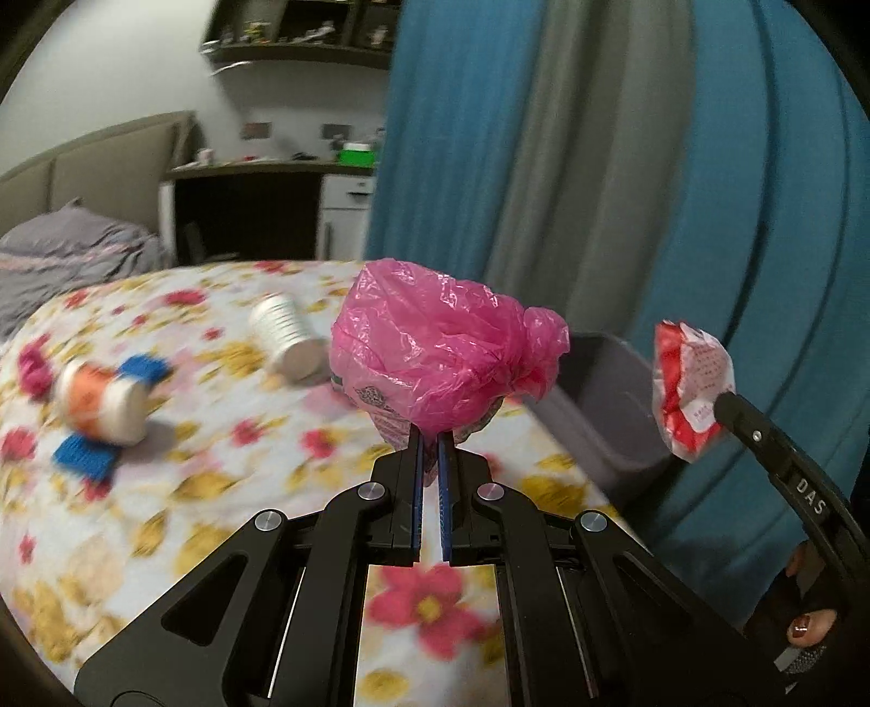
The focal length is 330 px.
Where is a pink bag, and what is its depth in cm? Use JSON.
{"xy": [440, 353], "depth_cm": 10.0}
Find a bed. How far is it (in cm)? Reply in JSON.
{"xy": [217, 461], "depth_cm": 21.1}
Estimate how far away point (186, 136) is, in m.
1.04
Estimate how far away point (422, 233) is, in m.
0.90
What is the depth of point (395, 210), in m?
1.09
